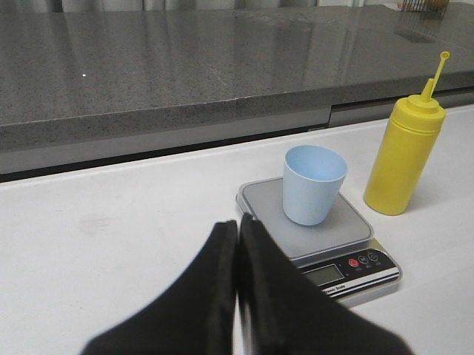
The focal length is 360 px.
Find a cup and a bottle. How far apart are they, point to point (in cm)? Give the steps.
Cup: at (315, 170), depth ≈ 46.3 cm
Bottle: at (417, 117), depth ≈ 45.7 cm
Gap across the image ≈ 14.2 cm
Depth gap = 46.3 - 45.7 = 0.6 cm
Distance = √(gap across the image² + depth gap²) = √(14.2² + 0.6²) = 14.2 cm
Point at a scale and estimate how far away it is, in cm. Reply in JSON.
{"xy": [336, 251], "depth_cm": 44.1}
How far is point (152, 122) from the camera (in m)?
0.575
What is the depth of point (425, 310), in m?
0.411
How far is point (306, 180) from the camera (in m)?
0.405
